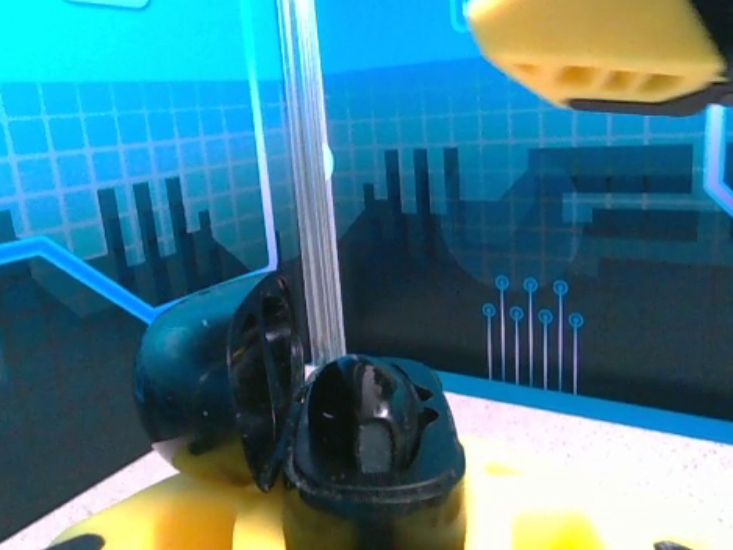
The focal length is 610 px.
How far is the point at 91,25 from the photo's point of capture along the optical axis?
58.5cm

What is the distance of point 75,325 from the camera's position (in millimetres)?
599

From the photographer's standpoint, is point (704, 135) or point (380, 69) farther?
point (380, 69)

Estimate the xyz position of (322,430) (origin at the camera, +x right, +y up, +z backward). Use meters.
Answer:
(-0.005, -0.018, -0.070)

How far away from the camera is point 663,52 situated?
14.6 centimetres

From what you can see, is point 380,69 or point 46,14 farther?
point 380,69

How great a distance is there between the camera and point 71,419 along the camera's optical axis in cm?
60.2

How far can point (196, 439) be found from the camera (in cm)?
6.7

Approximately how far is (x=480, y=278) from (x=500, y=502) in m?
0.720

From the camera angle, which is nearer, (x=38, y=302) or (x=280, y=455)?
(x=280, y=455)

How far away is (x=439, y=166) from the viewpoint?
2.512 ft

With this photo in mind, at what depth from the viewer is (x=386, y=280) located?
857 mm

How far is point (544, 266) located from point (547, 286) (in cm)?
2.5

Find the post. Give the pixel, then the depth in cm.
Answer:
(293,111), 82.3 cm

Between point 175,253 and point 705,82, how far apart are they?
2.045ft

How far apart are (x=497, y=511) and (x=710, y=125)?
646mm

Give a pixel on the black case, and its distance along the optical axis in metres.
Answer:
[369,433], 0.066 metres

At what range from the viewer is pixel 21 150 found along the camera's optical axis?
21.31 inches

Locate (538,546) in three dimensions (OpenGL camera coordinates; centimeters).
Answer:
(2.0, -3.1, -7.0)
